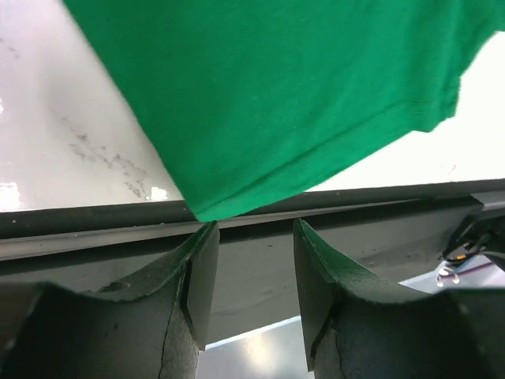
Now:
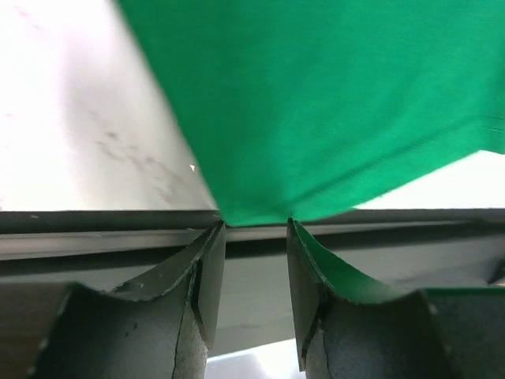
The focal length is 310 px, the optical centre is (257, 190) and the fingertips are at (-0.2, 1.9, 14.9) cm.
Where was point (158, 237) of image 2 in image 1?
[133, 232]
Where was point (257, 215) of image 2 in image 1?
[221, 203]
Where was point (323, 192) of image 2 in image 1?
[275, 176]
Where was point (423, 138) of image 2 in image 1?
[357, 123]
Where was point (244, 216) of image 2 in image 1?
[209, 204]
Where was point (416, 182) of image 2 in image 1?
[360, 163]
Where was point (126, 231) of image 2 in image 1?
[102, 230]
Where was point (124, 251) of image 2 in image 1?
[101, 247]
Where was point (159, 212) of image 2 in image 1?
[130, 205]
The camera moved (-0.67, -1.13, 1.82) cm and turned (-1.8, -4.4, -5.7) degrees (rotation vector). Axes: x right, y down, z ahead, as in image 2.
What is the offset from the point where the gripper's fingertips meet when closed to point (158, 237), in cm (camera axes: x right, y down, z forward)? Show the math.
In image 1: (133, 232)
Lens distortion: small
Corrected for the turn = (133, 232) rotated by (1.8, 4.4, 5.7) degrees = (157, 210)
Shift in y = 210 - 237 = -27 px
Pixels from centre = 210 - 190 = 20 px
Depth = (focal length * move down - pixels from centre * move ahead) / shift = (310 * (-1.13) - 20 * 1.82) / (-27) = (-350.3 - 36.4) / (-27) = -386.7 / (-27) = 14.3 cm
Right of the camera = (x - centre x) * depth / focal length = (158 - 257) * 14.3 / 310 = -4.6 cm
Down from the camera = (y - centre y) * depth / focal length = (237 - 190) * 14.3 / 310 = 2.2 cm
From the fingertips = (right, down, depth) - fingertips = (-4.6, 2.2, 14.3) - (-0.2, 1.9, 14.9) = (-4.4, 0.3, -0.6) cm
Is that point where the fingertips would close? maybe
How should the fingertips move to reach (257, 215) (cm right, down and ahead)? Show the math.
In image 1: (221, 203)
Lens distortion: small
Corrected for the turn = (221, 203) rotated by (1.8, 4.4, 5.7) degrees = (244, 191)
Shift in y = 191 - 215 = -24 px
Pixels from centre = 191 - 190 = 1 px
Depth = (focal length * move down - pixels from centre * move ahead) / shift = (310 * (-1.13) - 1 * 1.82) / (-24) = (-350.3 - 1.82) / (-24) = -352.12 / (-24) = 14.7 cm
Right of the camera = (x - centre x) * depth / focal length = (257 - 257) * 14.7 / 310 = 0.0 cm
Down from the camera = (y - centre y) * depth / focal length = (215 - 190) * 14.7 / 310 = 1.2 cm
From the fingertips = (right, down, depth) - fingertips = (0.0, 1.2, 14.7) - (-0.2, 1.9, 14.9) = (0.2, -0.7, -0.2) cm
Is that point where the fingertips would close? yes
